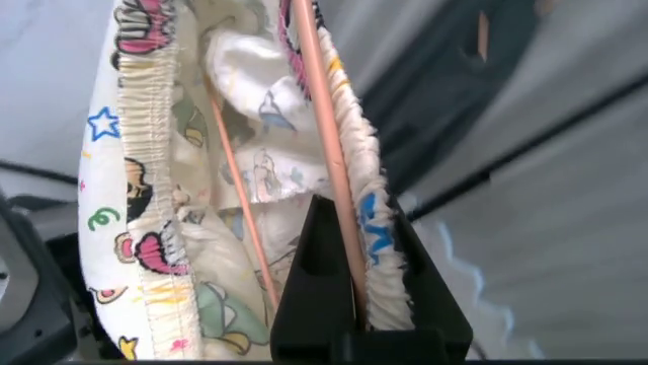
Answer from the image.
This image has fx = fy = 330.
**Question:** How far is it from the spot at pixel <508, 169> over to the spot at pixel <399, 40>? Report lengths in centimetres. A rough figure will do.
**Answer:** 60 cm

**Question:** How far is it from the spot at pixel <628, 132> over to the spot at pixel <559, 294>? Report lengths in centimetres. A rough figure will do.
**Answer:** 63 cm

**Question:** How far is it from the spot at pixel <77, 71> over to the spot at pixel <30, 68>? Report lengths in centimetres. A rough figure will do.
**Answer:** 13 cm

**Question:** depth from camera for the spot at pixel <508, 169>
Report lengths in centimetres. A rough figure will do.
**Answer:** 108 cm

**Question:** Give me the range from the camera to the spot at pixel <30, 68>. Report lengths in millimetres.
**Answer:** 1073 mm

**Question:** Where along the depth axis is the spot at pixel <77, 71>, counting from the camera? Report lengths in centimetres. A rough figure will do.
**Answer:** 114 cm

